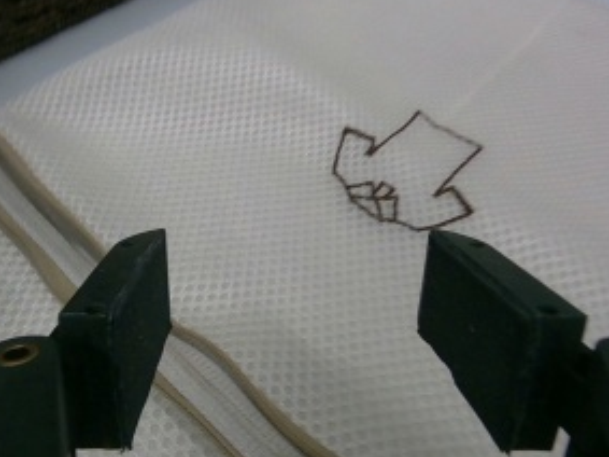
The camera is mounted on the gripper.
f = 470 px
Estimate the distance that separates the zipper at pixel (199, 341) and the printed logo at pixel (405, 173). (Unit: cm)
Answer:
~10.6 centimetres
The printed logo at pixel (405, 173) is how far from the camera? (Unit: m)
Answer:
~0.194 metres
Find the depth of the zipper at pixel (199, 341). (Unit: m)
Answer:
~0.142 metres
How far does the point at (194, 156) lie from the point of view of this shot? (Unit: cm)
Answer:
~19.0 centimetres
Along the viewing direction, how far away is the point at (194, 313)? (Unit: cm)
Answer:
~14.8 centimetres
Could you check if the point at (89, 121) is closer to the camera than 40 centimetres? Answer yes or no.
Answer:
yes
